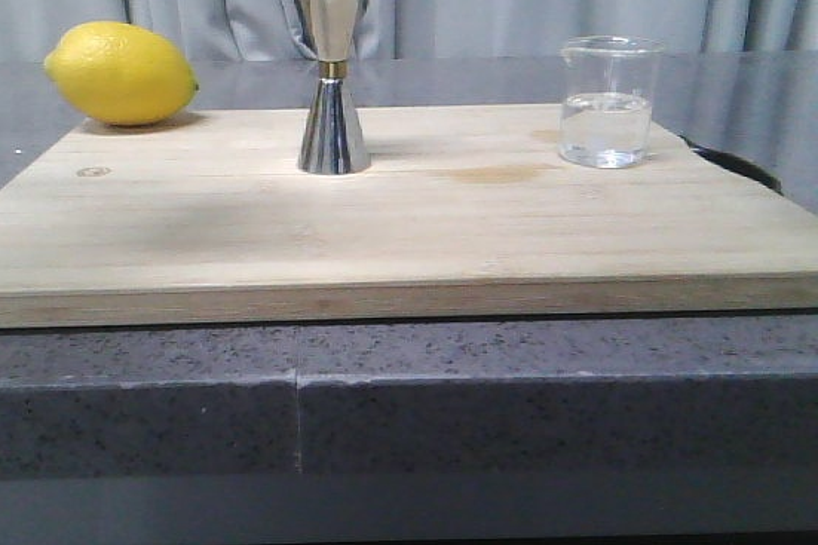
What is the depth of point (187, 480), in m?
0.283
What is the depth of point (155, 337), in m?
0.269
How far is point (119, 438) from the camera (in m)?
0.251
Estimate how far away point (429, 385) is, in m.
0.244
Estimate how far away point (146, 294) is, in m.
0.265
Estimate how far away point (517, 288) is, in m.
0.268
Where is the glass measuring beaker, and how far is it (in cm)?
(601, 126), 37.3 cm
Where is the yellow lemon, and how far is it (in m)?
(118, 73), 0.437 m
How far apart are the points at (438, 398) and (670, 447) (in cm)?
8.4
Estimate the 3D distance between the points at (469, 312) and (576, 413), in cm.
5.1
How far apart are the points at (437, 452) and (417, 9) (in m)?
0.680
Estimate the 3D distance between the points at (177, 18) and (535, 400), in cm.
68.0
